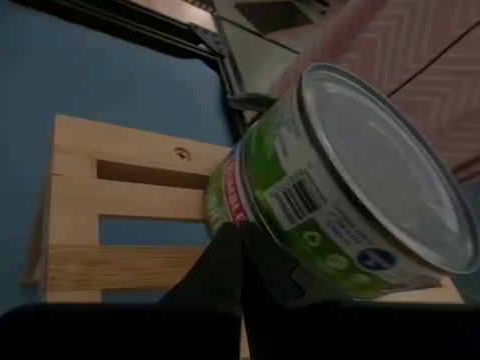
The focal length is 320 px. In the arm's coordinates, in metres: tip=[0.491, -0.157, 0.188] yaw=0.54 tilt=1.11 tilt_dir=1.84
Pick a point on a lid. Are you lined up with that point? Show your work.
Lid: pixel (397, 178)
Where the gripper would land if lowered vertically: (96, 349)
Error right in the picture: about 0.046 m
Error up in the picture: about 0.018 m
Picture right, in the arm's axes = (cos(yaw), sin(yaw)) = (cos(0.54), sin(0.54)) = (0.858, 0.514)
Picture up, in the arm's axes = (-sin(yaw), cos(yaw)) = (-0.514, 0.858)
Move = error right * picture right + error up * picture up = 0.046 * (0.858, 0.514) + 0.018 * (-0.514, 0.858) = (0.030, 0.039) m
Goal = tip + move = (0.491, -0.157) + (0.030, 0.039) = (0.521, -0.118) m
Distance to move = sqrt(0.030^2 + 0.039^2) = 0.049 m
Lined up (within 0.02 m)? 0.049 >= 0.02, so no
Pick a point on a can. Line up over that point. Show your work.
Can: pixel (342, 183)
Where the gripper would land if lowered vertically: (96, 349)
Error right in the picture: about 0.015 m
Error up in the picture: about 0.004 m
Picture right, in the arm's axes = (cos(yaw), sin(yaw)) = (cos(0.54), sin(0.54)) = (0.858, 0.514)
Picture up, in the arm's axes = (-sin(yaw), cos(yaw)) = (-0.514, 0.858)
Move = error right * picture right + error up * picture up = 0.015 * (0.858, 0.514) + 0.004 * (-0.514, 0.858) = (0.011, 0.011) m
Goal = tip + move = (0.491, -0.157) + (0.011, 0.011) = (0.502, -0.146) m
Distance to move = sqrt(0.011^2 + 0.011^2) = 0.016 m
Lined up before the move (within 0.02 m)? 0.016 < 0.02, so yes
